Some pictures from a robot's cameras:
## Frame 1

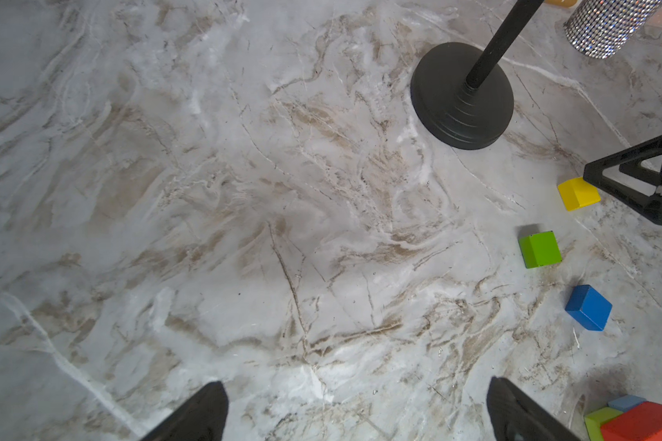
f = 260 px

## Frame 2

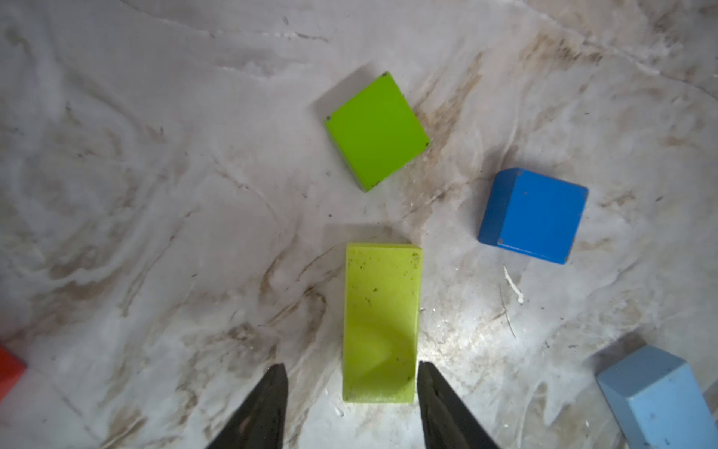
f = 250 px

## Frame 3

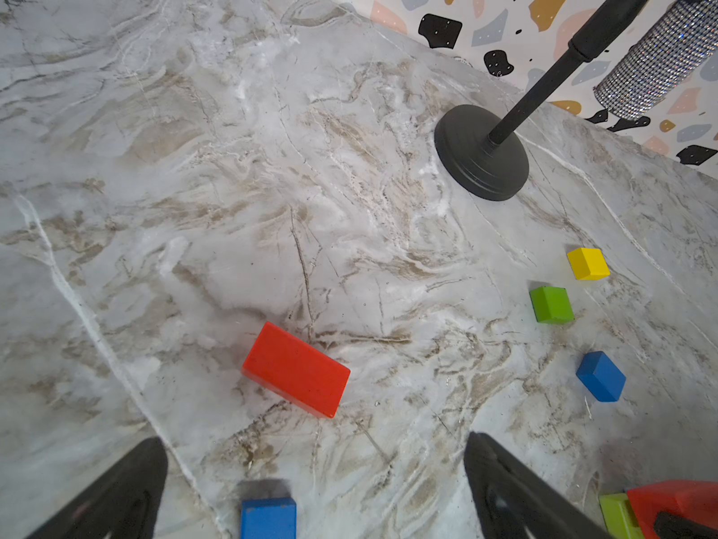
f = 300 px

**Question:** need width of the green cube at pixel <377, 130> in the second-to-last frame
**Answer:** 3.0 cm

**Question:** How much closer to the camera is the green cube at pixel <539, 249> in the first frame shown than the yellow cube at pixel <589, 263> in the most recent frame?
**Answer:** 6.0 cm

